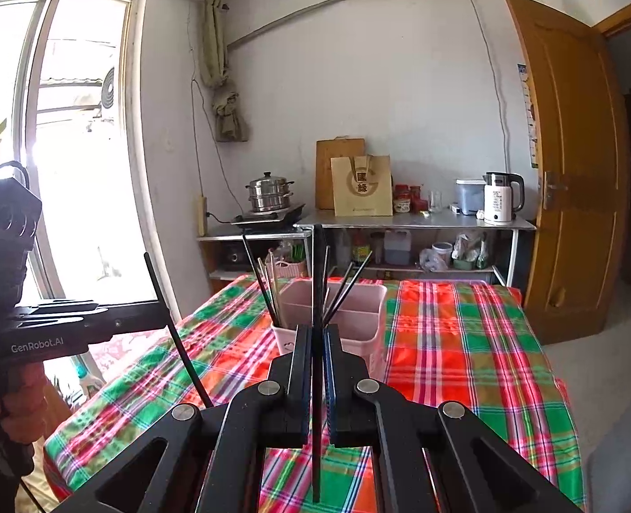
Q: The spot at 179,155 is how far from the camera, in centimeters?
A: 137.1cm
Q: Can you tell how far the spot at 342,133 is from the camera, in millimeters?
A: 1586mm
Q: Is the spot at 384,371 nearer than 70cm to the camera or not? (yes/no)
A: Yes
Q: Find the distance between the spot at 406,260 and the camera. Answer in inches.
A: 61.4in
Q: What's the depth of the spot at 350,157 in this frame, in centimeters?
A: 134.6cm
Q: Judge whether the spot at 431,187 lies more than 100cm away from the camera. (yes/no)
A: Yes
